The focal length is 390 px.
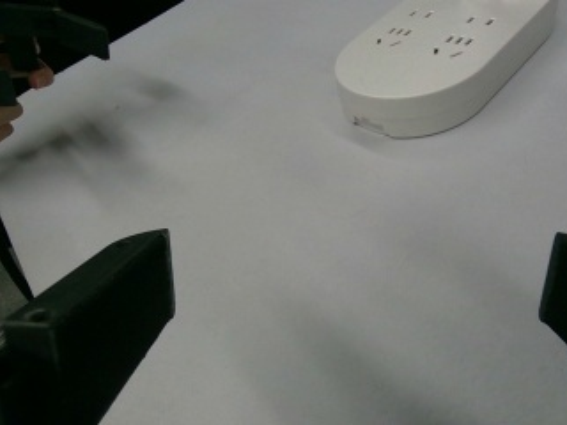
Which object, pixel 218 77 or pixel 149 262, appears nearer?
pixel 149 262

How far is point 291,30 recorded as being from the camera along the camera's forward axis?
0.38 meters

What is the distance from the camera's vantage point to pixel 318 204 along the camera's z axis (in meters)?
0.22

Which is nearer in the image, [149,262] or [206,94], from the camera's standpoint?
[149,262]

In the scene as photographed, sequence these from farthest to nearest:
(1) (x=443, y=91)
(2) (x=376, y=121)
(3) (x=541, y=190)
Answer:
1. (2) (x=376, y=121)
2. (1) (x=443, y=91)
3. (3) (x=541, y=190)

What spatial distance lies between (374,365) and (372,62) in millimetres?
181

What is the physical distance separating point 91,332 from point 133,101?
1.233 feet

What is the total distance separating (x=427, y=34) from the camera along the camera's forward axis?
0.789 ft

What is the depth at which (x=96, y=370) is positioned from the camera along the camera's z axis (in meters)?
0.07

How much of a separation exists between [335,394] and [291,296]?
0.168ft

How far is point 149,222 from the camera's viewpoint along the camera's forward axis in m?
0.27

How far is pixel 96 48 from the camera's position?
31.6cm

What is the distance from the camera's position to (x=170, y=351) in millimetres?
195

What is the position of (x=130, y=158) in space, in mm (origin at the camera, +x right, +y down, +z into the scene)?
(-125, -45, 328)

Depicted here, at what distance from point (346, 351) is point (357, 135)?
14.1cm

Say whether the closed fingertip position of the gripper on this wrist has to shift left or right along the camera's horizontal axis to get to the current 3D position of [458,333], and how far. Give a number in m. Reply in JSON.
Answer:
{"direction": "right", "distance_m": 0.052}

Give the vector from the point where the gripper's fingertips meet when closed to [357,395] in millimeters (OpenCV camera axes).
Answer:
(11, 66, 39)

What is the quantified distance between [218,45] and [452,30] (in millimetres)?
265

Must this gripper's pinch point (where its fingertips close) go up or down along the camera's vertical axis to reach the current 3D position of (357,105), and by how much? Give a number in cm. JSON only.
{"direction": "up", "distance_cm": 7.2}

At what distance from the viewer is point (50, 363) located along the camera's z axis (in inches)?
2.41

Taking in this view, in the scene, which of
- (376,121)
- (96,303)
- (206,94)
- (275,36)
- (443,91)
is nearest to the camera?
(96,303)

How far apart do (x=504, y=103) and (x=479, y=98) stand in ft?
0.07

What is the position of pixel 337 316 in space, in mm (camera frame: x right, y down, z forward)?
(25, 47, 174)

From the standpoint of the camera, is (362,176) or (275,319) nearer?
(275,319)

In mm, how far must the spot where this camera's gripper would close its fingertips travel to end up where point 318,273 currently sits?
85

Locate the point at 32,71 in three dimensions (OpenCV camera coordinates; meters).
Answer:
(-0.195, -0.110, 0.317)

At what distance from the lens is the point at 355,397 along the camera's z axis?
0.15 metres
